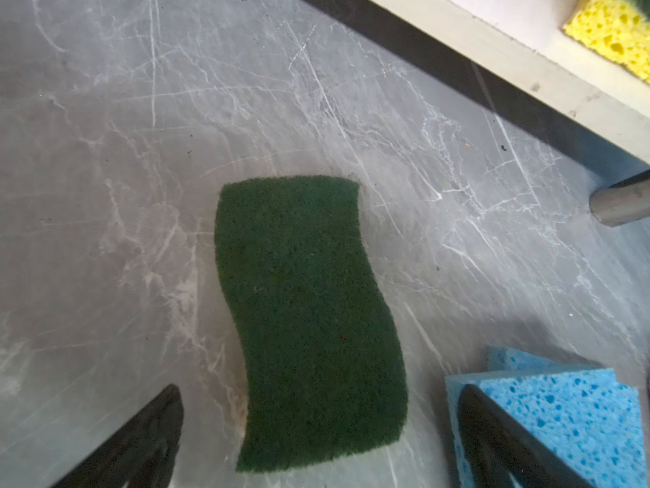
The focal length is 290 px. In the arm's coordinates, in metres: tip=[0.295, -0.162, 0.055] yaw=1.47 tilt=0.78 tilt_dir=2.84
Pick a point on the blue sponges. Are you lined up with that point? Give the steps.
Blue sponges: pixel (563, 413)
Where the gripper would land if it went straight down: (301, 382)
Error right in the image ~ 0.107 m
Error up in the image ~ -0.010 m
Image right, in the arm's axes = (cos(yaw), sin(yaw)) = (cos(1.47), sin(1.47)) = (0.101, 0.995)
Image up, in the arm's axes = (-sin(yaw), cos(yaw)) = (-0.995, 0.101)
Move = error right * image right + error up * image up = 0.107 * (0.101, 0.995) + (-0.010) * (-0.995, 0.101) = (0.021, 0.105) m
Goal = tip + move = (0.295, -0.162) + (0.021, 0.105) = (0.316, -0.057) m
Distance to move = sqrt(0.021**2 + 0.105**2) = 0.107 m
Lined up (within 0.02 m)? 0.107 >= 0.02, so no
